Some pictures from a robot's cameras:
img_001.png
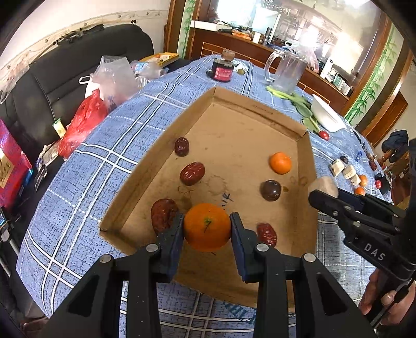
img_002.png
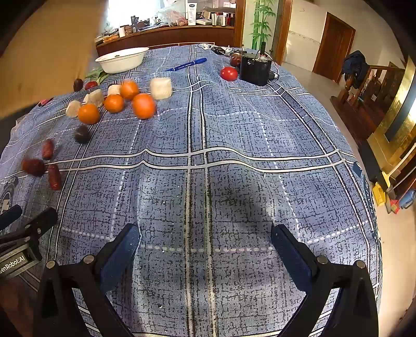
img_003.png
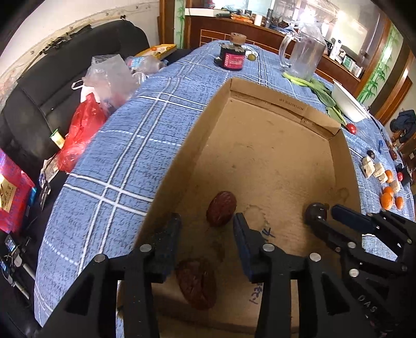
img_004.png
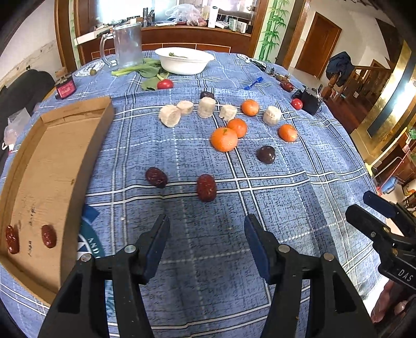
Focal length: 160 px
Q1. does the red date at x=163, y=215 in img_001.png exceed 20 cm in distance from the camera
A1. Nope

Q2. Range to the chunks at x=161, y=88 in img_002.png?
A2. ~19.6 cm

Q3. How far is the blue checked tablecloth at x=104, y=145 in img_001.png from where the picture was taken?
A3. ~18.4 cm

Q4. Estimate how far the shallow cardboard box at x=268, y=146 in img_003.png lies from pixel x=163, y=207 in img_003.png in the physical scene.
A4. ~14.6 cm

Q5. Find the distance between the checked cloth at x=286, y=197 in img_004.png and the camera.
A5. ~19.2 cm

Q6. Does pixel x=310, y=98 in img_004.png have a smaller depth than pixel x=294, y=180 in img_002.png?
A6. Nope

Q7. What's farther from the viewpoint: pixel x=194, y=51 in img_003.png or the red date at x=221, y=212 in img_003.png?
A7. Pixel x=194, y=51 in img_003.png

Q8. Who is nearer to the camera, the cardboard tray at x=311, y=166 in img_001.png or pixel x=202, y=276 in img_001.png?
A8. Pixel x=202, y=276 in img_001.png

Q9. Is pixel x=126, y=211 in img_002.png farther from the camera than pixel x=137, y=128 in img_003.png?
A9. Nope

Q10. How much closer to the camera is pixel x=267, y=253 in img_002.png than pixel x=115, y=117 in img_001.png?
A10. 12.1 cm

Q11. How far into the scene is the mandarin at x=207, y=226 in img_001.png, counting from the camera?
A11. ~9.8 cm

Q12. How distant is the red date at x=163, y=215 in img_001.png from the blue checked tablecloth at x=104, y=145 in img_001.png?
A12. ~13.5 cm

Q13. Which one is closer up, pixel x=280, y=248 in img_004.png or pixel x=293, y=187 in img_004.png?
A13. Pixel x=280, y=248 in img_004.png

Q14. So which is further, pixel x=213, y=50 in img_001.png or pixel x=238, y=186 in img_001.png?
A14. Pixel x=213, y=50 in img_001.png

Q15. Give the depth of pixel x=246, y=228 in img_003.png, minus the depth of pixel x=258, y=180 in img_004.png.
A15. -10.6 cm

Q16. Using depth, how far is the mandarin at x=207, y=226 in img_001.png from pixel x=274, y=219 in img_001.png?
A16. ~12.2 cm

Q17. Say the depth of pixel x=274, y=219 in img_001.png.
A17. ~18.3 cm

